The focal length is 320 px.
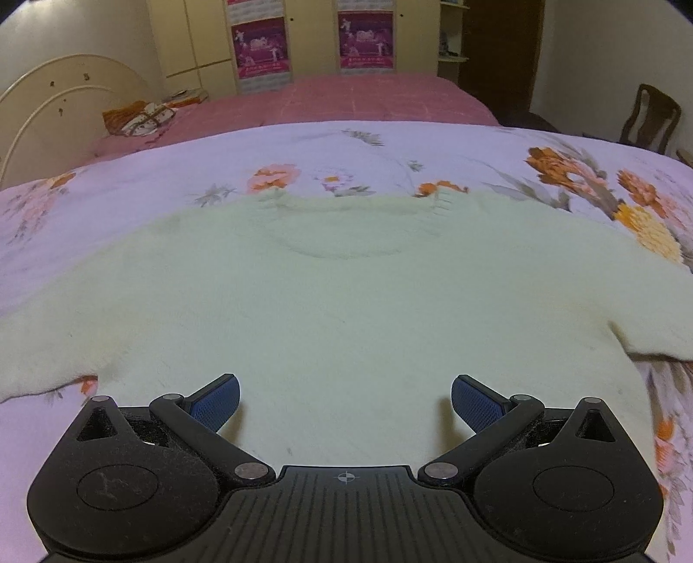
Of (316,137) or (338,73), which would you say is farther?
(338,73)

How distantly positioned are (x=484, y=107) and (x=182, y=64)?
6.835 feet

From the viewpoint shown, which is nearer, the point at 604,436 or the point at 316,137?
the point at 604,436

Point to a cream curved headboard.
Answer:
(56, 100)

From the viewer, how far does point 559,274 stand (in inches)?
7.96

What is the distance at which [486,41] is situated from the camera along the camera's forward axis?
1987 mm

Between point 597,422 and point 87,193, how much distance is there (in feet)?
1.803

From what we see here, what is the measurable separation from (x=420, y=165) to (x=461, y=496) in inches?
12.68

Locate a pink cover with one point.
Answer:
[346,100]

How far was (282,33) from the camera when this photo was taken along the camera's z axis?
1.630 m

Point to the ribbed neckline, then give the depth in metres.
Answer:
[346, 208], 0.260 metres

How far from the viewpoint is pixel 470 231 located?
235 mm

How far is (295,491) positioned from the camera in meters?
0.055

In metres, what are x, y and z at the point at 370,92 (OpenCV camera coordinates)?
(0.088, -0.983, 1.287)

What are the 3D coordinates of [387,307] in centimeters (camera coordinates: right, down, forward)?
(2.2, 0.3, 19.6)

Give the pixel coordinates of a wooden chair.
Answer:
(650, 116)

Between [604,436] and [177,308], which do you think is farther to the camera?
[177,308]

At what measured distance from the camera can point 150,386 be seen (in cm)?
16.5

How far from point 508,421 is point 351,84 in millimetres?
1771

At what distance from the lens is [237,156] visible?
0.343 m

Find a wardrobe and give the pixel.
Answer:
(195, 39)

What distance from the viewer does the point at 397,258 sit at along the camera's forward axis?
0.220m

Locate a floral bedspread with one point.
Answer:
[129,190]
